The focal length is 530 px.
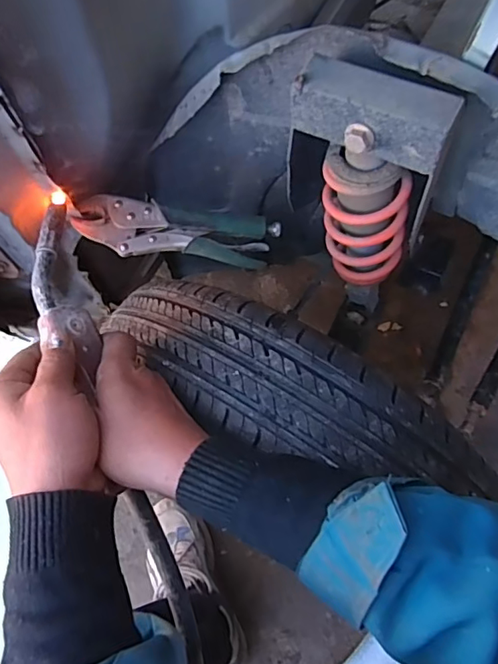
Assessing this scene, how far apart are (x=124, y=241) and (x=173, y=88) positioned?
0.643 feet

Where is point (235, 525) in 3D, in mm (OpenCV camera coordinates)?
(-9, 129, 350)

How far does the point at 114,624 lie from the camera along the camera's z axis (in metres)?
0.332

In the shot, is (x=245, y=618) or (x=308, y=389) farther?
(x=245, y=618)

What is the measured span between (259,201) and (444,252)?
278mm

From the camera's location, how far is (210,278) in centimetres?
105.0

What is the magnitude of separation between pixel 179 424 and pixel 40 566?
12.3cm

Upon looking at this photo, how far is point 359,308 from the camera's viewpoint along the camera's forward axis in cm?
66.4

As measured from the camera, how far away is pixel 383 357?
0.961 meters

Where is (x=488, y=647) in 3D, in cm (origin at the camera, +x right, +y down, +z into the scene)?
(13.3, 17.6, 29.3)

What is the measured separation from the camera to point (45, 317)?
421 mm

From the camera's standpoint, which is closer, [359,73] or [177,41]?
[359,73]

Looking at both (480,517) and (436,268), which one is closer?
(480,517)

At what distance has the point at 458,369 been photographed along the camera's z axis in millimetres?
953

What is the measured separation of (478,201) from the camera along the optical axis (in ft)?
1.637

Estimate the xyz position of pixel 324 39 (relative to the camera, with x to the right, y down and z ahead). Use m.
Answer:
(0.065, -0.249, 0.447)

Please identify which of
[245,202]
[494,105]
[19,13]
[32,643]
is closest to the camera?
[32,643]

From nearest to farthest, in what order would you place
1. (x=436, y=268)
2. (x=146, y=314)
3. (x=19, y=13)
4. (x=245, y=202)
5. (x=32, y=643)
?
(x=32, y=643) < (x=19, y=13) < (x=146, y=314) < (x=245, y=202) < (x=436, y=268)

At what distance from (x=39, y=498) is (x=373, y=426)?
24.5cm

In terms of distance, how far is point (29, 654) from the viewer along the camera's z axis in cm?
29.9

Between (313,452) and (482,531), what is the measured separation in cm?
13.2

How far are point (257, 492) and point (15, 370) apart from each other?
0.198 meters

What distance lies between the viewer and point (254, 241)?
57.5cm
